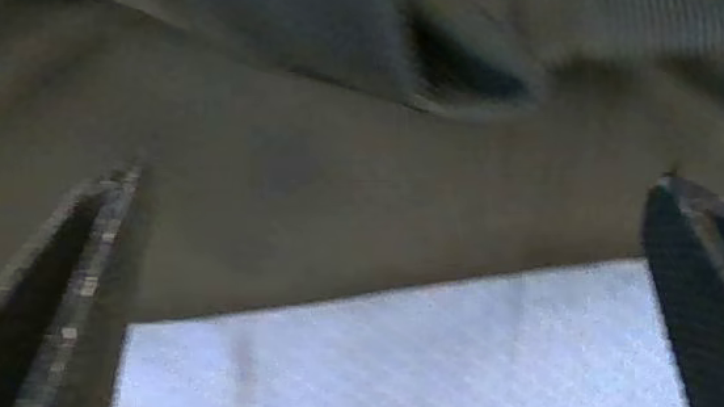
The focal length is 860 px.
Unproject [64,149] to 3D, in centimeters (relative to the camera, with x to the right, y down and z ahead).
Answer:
(-7.6, -1.4, 21.6)

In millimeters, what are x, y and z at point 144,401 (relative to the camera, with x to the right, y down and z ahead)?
(-73, 66, 282)

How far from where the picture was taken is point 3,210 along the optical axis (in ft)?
0.700

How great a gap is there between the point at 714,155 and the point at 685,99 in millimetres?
23

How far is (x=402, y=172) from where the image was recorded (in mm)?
250

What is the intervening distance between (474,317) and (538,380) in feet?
0.151

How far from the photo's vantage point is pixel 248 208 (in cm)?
23.9

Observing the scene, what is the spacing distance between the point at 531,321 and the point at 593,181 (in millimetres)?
78

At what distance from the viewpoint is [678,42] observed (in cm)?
24.0

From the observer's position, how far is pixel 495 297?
317 mm

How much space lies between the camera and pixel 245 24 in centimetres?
21.5

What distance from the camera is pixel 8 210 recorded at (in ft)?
0.702

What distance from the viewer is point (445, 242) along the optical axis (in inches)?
10.38

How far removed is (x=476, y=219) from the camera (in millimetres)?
263

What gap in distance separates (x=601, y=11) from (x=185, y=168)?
119mm

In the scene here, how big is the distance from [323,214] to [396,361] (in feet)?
0.290

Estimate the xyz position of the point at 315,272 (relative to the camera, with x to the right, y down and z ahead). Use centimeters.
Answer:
(-1.4, 2.1, 25.4)

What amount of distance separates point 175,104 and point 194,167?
18mm
